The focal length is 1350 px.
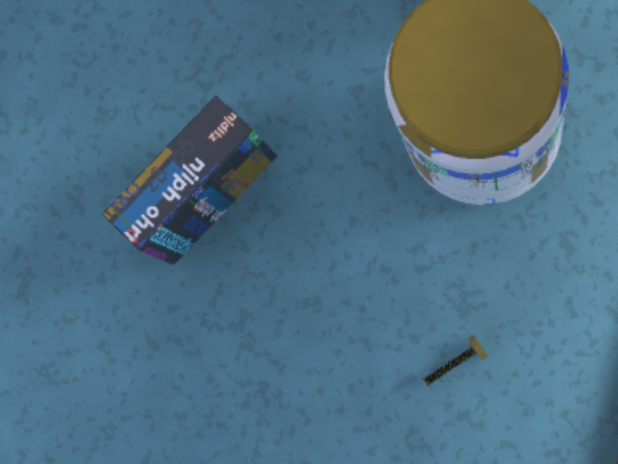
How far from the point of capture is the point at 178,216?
724 mm

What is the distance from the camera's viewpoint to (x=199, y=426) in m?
0.77

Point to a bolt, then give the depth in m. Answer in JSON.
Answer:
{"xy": [458, 359], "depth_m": 0.743}

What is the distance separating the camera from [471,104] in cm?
63.0

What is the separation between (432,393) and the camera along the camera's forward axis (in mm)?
752

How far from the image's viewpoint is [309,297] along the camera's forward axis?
77.0 cm

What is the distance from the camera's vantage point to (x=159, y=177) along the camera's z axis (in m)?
0.72

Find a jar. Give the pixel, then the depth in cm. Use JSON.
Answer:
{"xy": [478, 92], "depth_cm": 63.0}

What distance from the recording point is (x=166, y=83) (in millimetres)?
800

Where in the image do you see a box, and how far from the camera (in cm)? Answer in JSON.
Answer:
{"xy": [189, 183], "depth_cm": 71.5}
